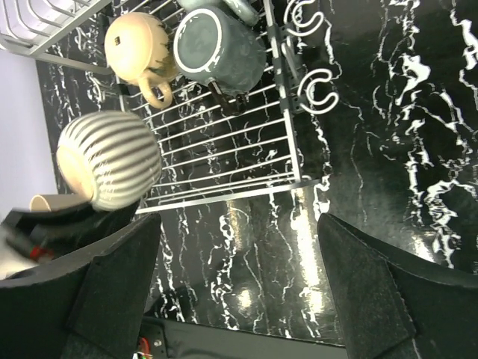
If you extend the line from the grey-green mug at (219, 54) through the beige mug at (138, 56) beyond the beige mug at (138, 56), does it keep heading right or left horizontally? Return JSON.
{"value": "left"}
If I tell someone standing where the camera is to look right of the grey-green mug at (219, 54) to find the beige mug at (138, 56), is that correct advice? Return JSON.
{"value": "no"}
